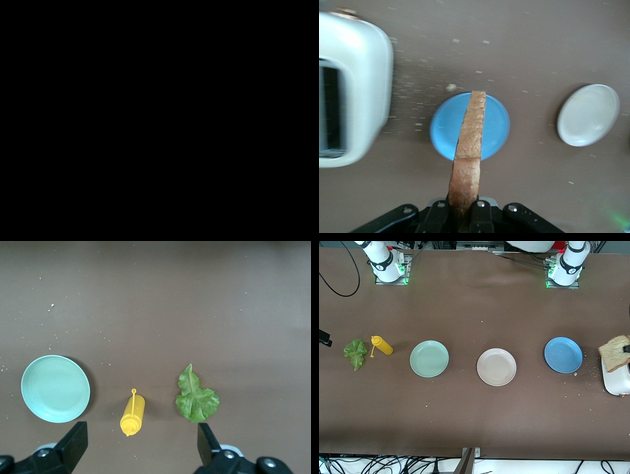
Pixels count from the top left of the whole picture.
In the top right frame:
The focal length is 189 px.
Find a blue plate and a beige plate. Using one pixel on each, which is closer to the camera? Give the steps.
Blue plate: at (494, 128), depth ~ 51.0 cm
Beige plate: at (588, 115), depth ~ 56.9 cm
Depths: 51.0 < 56.9
Answer: blue plate
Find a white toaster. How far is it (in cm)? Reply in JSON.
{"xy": [353, 87], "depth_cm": 25.4}
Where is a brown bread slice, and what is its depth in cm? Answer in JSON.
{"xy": [469, 141], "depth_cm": 14.5}
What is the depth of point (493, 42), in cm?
42.9
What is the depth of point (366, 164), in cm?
47.7
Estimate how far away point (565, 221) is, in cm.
77.6
